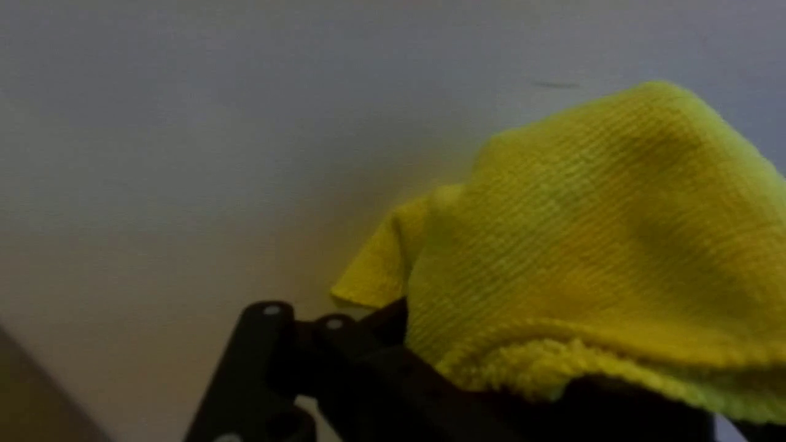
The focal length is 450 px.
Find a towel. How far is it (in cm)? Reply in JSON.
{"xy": [587, 264], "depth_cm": 10.7}
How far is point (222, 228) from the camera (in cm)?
16.0
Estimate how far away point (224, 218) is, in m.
0.16
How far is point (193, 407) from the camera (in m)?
0.20
